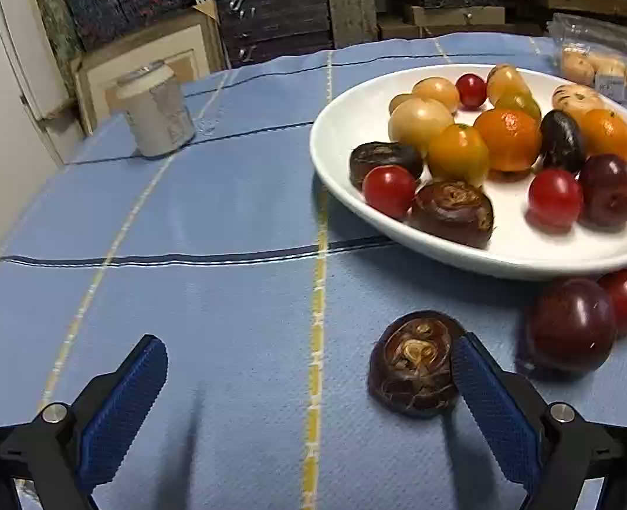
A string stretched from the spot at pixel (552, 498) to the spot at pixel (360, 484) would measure 8.6 centimeters.
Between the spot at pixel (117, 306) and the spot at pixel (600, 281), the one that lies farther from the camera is the spot at pixel (117, 306).
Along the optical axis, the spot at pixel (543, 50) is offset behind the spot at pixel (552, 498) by 34.2 centimeters.
